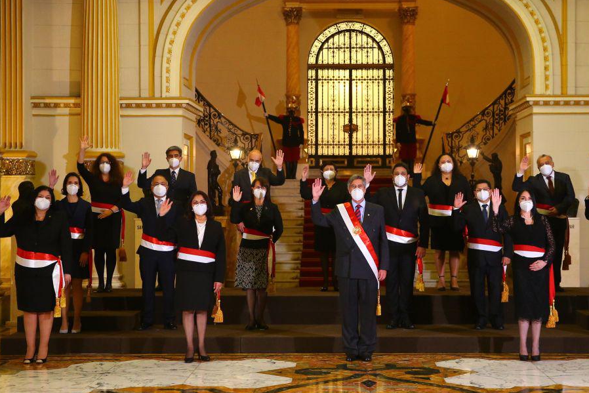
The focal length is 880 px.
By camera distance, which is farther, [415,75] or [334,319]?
[415,75]

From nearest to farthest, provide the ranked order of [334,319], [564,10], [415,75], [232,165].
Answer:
[334,319] < [564,10] < [232,165] < [415,75]

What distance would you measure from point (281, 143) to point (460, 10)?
535 cm

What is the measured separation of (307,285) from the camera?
11.6m

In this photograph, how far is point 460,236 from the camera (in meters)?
8.54

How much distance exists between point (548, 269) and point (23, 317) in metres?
4.41

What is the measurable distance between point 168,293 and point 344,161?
10.7 meters

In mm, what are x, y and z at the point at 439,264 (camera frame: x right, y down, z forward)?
(1466, 692, 8937)

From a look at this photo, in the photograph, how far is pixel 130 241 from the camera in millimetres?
10463

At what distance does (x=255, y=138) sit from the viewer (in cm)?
1679

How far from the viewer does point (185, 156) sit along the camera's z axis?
1101cm

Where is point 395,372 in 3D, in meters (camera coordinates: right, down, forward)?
(0.76, 1.32, 6.66)

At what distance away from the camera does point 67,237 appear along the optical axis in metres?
7.09

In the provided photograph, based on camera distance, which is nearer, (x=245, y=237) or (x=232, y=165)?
(x=245, y=237)

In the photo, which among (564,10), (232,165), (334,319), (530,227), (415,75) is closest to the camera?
(530,227)

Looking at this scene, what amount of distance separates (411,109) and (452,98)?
218cm

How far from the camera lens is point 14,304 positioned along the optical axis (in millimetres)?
8906

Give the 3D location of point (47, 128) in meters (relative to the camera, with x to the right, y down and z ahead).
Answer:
(-2.97, -0.82, 10.74)

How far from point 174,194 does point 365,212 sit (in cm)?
219

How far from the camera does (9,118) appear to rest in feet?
34.5

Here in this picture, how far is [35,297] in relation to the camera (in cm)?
698

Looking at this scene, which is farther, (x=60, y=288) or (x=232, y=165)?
(x=232, y=165)

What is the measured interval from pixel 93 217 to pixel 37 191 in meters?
1.56
